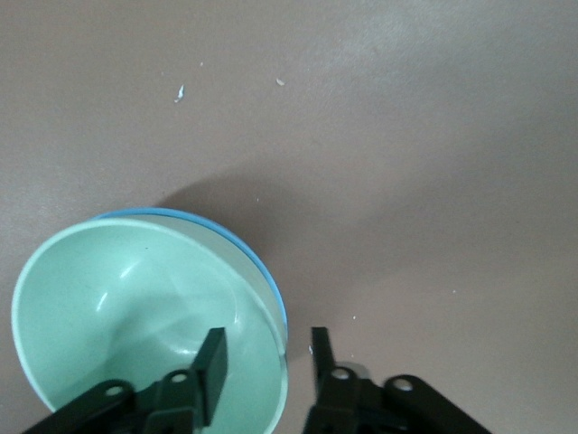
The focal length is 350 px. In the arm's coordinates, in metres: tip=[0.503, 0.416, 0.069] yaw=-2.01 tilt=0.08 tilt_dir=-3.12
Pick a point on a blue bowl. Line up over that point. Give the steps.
Blue bowl: at (241, 244)
Spot straight below the gripper: (269, 293)
Gap right in the image: about -0.012 m
Gap up in the image: about 0.044 m
Image right, in the arm's axes = (cos(yaw), sin(yaw)) = (cos(-2.01), sin(-2.01)) = (-0.425, -0.905)
Image up, in the arm's axes = (-sin(yaw), cos(yaw)) = (0.905, -0.425)
Move = gap right * image right + gap up * image up = -0.012 * (-0.425, -0.905) + 0.044 * (0.905, -0.425) = (0.045, -0.008) m
New position = tip + move = (0.503, 0.416) + (0.045, -0.008) = (0.548, 0.408) m
Distance to move = sqrt(0.045^2 + (-0.008)^2) = 0.046 m
Already lined up (within 0.02 m)? 0.046 >= 0.02, so no
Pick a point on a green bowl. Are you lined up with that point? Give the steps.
Green bowl: at (136, 308)
Spot straight below the gripper: (269, 293)
Gap right in the image: about -0.079 m
Gap up in the image: about -0.002 m
Image right, in the arm's axes = (cos(yaw), sin(yaw)) = (cos(-2.01), sin(-2.01)) = (-0.425, -0.905)
Image up, in the arm's axes = (-sin(yaw), cos(yaw)) = (0.905, -0.425)
Move = gap right * image right + gap up * image up = -0.079 * (-0.425, -0.905) + (-0.002) * (0.905, -0.425) = (0.032, 0.072) m
New position = tip + move = (0.503, 0.416) + (0.032, 0.072) = (0.535, 0.488) m
Distance to move = sqrt(0.032^2 + 0.072^2) = 0.079 m
Lined up (within 0.02 m)? 0.079 >= 0.02, so no
